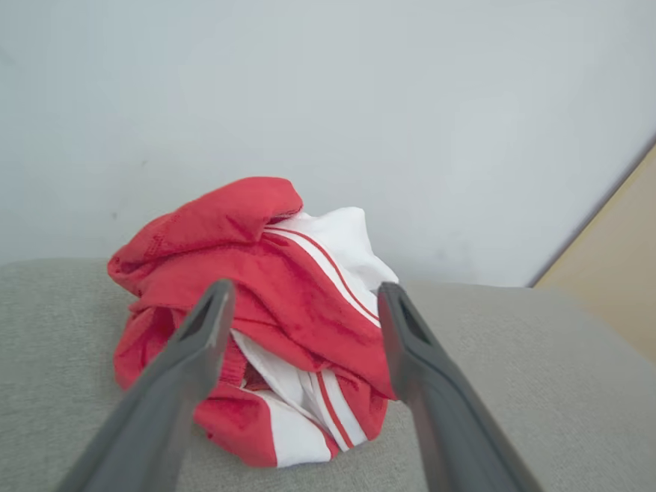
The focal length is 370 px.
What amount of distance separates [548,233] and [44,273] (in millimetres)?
1036

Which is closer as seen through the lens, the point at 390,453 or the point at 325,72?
the point at 390,453

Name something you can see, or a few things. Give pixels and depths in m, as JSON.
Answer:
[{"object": "clothing", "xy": [282, 269], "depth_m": 0.193}]

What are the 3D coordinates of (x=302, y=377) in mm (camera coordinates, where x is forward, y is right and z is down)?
(193, -14, 72)

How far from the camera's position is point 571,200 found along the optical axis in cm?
89.2

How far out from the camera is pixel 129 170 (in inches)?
19.35

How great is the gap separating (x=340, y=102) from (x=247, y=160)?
6.42 inches

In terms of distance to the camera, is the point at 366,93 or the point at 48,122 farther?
the point at 366,93

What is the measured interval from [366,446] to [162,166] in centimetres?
45.0

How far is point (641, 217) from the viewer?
2.650 feet

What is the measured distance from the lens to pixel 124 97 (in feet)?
1.453

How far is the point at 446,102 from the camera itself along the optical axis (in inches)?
24.44

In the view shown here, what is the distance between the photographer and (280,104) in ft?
1.723

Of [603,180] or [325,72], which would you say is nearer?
[325,72]

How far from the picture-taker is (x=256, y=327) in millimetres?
181

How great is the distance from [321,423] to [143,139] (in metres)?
0.445

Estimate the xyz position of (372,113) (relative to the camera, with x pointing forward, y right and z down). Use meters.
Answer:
(0.584, 0.068, -0.207)

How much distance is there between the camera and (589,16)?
0.621 meters
